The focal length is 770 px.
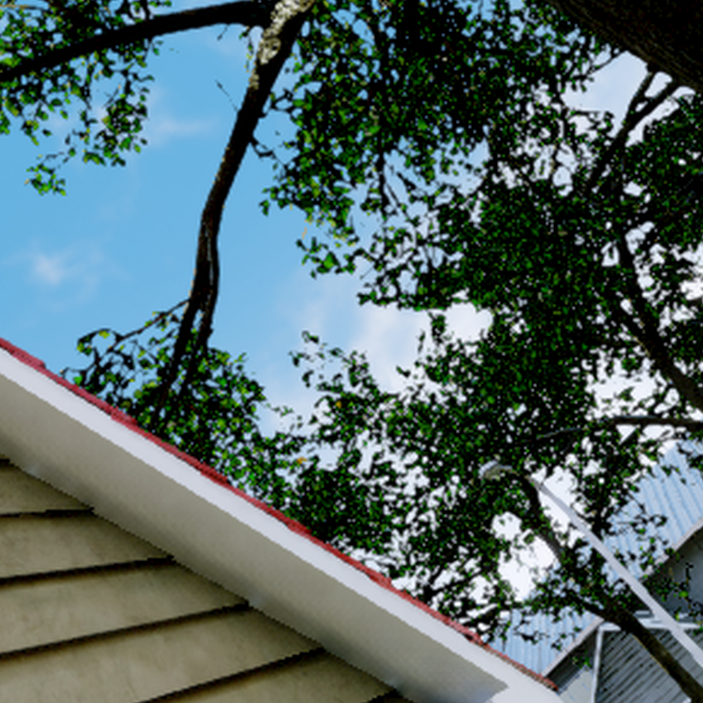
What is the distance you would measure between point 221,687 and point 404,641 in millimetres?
825

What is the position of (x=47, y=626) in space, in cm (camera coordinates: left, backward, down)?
(97, -252, 84)

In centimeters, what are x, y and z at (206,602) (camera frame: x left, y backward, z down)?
(56, -307, 93)

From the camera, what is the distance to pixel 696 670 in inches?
1086

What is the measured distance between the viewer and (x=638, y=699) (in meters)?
28.6

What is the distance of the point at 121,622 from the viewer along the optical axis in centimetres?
273

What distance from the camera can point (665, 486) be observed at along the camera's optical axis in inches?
1344

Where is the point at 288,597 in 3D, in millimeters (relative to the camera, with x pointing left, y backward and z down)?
(263, -3227, 950)

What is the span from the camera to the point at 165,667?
2719mm

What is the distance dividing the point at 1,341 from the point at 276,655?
62.7 inches

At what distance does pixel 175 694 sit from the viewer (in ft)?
8.80

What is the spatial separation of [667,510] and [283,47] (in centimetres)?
3172

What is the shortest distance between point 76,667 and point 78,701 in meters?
0.11

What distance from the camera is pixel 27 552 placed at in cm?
269

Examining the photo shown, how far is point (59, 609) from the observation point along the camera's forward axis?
8.55 feet

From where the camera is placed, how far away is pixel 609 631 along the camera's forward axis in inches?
1151

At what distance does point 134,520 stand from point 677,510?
106ft

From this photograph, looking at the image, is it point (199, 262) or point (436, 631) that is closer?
point (436, 631)

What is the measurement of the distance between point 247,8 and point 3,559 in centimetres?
341
